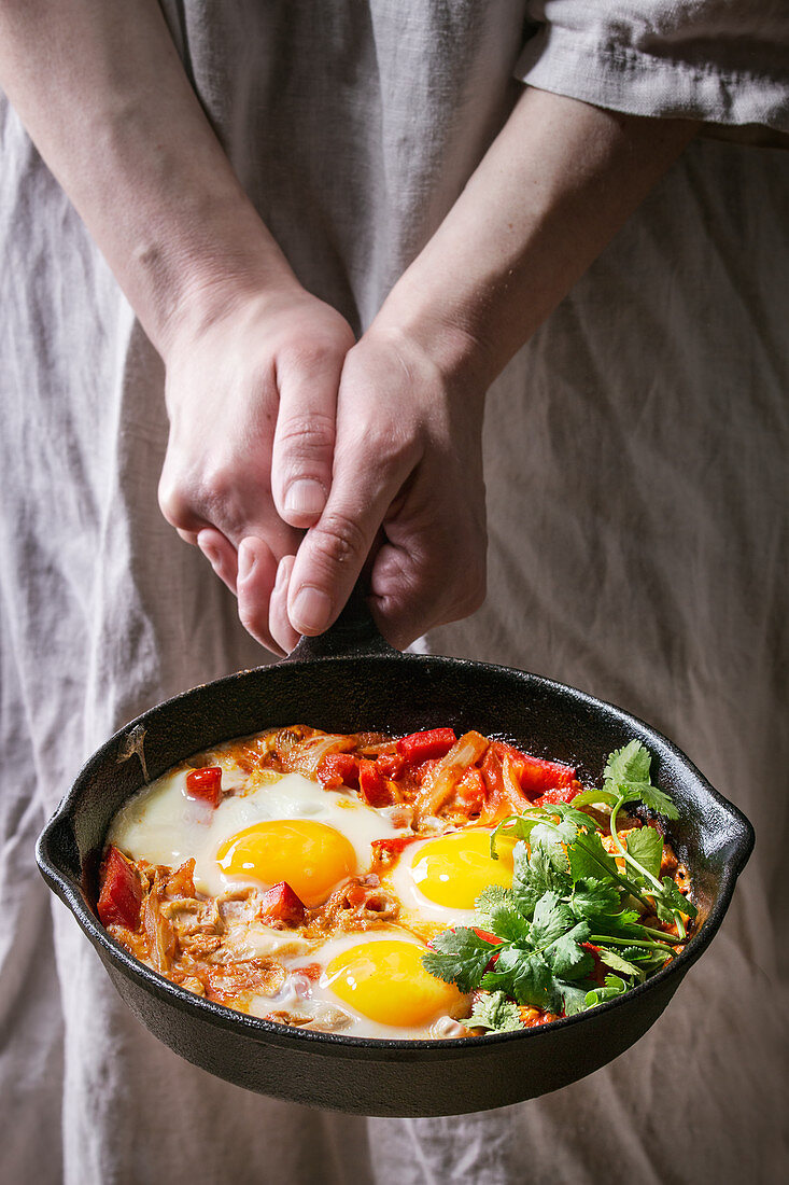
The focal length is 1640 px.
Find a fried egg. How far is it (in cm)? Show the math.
Position in the image: (255, 834)
Endpoints: (113, 827), (395, 834)
Size in the image = √((395 - 113)² + (834 - 827)²) = 282 px
True size ≈ 8.9 cm
Distance = focal length × true size / size in the image = 1640 × 8.9 / 282 = 51.8 cm
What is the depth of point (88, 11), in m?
0.612
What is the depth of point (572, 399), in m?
0.706
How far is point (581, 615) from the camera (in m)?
0.740
